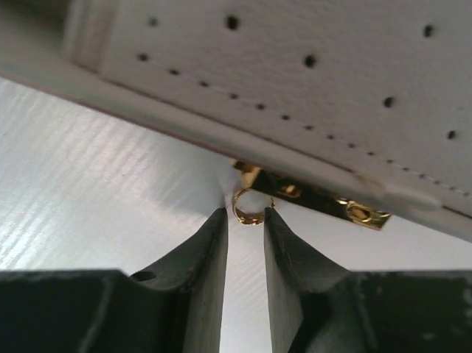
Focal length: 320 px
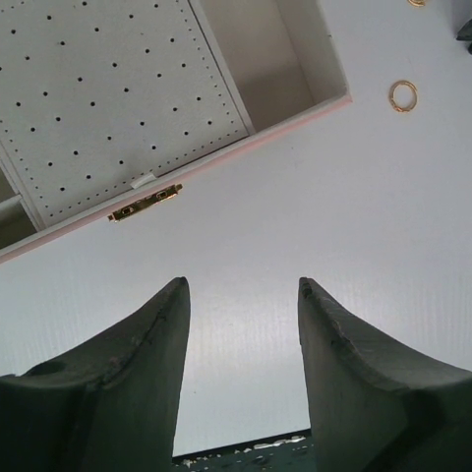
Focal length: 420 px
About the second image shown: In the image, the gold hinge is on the left.
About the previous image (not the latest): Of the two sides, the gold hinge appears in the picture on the right.
